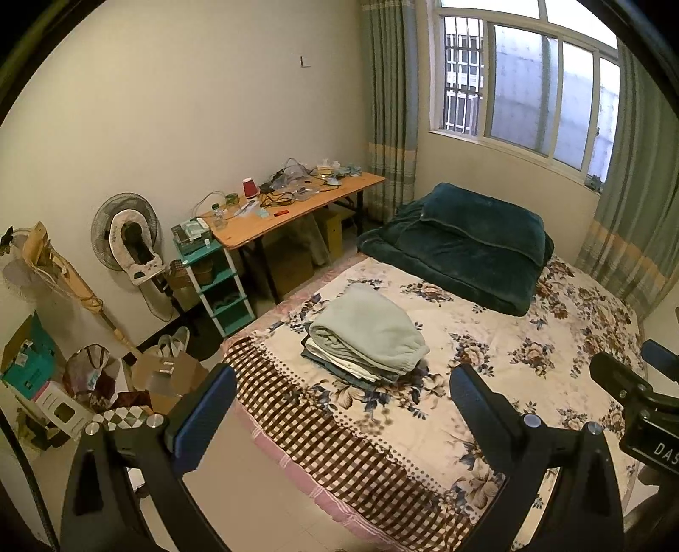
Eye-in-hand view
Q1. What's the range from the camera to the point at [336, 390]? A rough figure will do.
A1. It's about 80 centimetres away.

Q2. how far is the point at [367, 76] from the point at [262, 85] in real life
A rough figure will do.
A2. 90 centimetres

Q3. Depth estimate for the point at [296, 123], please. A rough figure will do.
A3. I'd say 151 centimetres.

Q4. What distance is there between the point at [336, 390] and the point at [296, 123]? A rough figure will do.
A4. That's roughly 166 centimetres.

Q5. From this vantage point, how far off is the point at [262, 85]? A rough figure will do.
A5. Close to 120 centimetres.

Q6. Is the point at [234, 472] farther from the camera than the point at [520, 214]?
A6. No

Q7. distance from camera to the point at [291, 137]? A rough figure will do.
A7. Around 155 centimetres.

